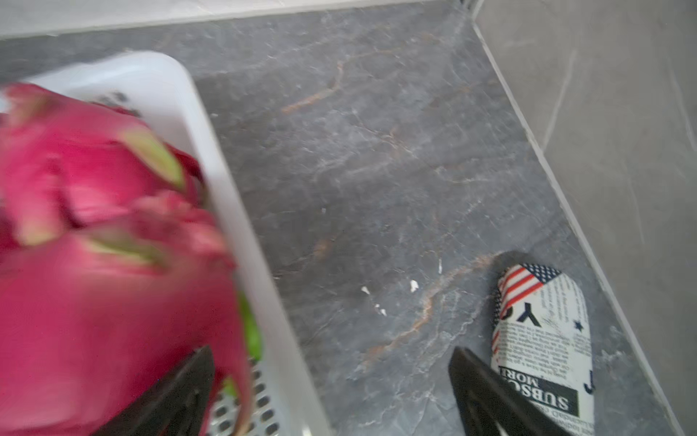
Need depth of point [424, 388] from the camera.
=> Its depth is about 0.208 meters.
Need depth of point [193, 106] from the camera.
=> Its depth is about 0.168 meters.
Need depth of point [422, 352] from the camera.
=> Its depth is about 0.217 meters.
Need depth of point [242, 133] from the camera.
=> Its depth is about 0.287 meters.
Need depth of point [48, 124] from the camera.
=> Its depth is about 0.130 meters.
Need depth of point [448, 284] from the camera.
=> Its depth is about 0.238 meters.
